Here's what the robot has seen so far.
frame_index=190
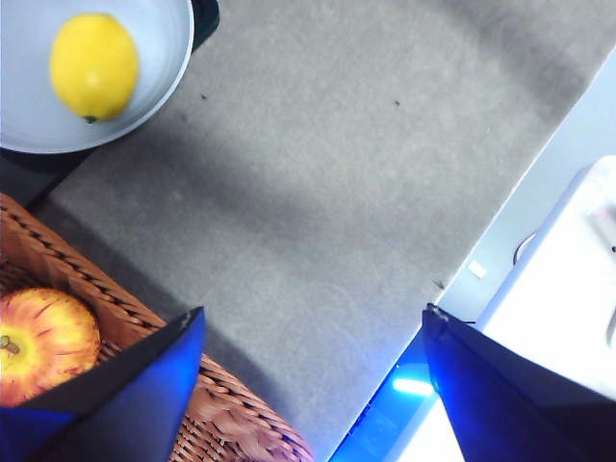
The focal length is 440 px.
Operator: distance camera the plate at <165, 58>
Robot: 35.8 centimeters.
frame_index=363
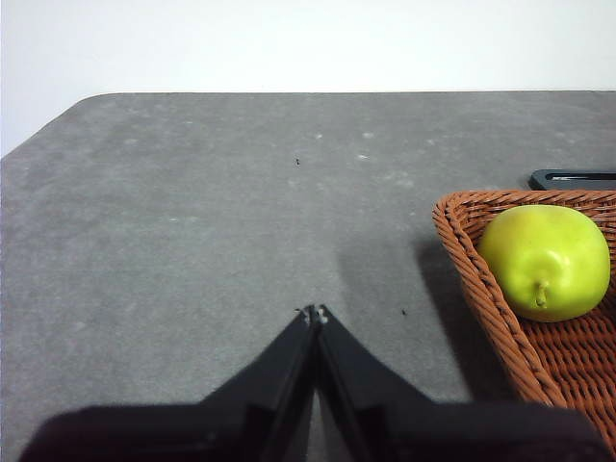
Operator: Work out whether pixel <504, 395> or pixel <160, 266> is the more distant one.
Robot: Pixel <160, 266>.
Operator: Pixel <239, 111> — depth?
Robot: 65.4 centimeters.
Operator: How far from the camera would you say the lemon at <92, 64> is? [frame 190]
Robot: 29.9 centimeters.
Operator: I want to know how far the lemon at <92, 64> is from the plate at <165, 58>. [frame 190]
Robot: 7.1 centimeters.
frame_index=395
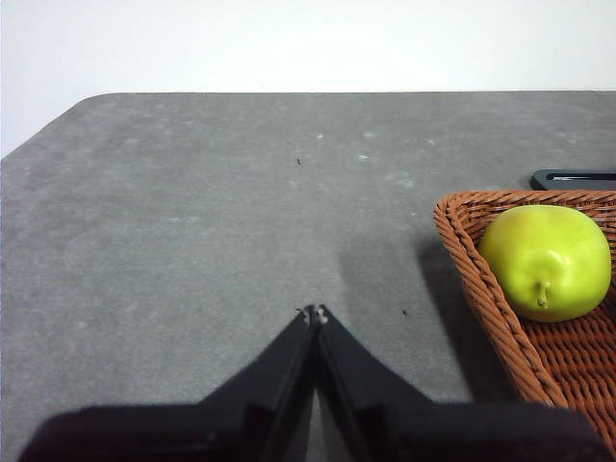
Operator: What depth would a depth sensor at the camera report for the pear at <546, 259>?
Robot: 23.6 centimeters.
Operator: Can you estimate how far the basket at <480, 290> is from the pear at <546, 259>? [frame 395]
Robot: 4.3 centimeters.
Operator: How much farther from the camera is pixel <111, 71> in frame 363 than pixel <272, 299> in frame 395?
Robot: 38.8 centimeters.
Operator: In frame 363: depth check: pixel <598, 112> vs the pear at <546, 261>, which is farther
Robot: Pixel <598, 112>.
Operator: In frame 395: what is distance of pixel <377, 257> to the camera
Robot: 35.4 centimeters.
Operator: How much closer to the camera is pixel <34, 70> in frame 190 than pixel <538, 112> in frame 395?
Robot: 30.9 centimeters.
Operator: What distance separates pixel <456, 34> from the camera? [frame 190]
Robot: 41.4 centimeters.
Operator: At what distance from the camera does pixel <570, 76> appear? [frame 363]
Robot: 75.1 centimeters.
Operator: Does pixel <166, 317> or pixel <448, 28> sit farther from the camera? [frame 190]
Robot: Pixel <448, 28>.
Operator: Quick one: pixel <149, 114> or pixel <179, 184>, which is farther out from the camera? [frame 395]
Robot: Pixel <149, 114>.
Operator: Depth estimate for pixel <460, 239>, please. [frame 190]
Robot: 37.2 centimeters.
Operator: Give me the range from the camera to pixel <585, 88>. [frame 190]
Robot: 42.1 centimeters.
